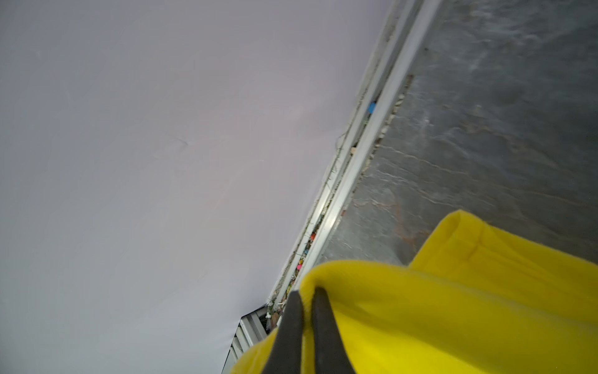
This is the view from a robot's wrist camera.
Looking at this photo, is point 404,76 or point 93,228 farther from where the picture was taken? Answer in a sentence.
Point 404,76 is further away.
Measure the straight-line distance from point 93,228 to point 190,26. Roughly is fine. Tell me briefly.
Estimated: 6in.
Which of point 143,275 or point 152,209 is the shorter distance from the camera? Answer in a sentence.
Point 152,209 is nearer the lens.
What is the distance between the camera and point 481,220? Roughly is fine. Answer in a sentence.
That's 5in.
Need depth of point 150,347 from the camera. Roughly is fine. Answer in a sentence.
Point 150,347 sits about 10in away.
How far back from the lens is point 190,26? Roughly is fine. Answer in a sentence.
I'd say 5in.
